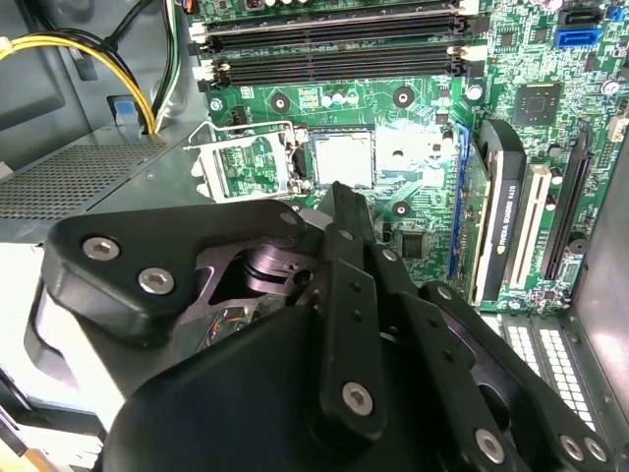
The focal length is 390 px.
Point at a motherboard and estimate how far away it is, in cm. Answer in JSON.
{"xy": [473, 115], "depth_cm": 22.3}
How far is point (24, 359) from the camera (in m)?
0.203
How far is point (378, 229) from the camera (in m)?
0.279
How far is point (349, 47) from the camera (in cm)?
21.6
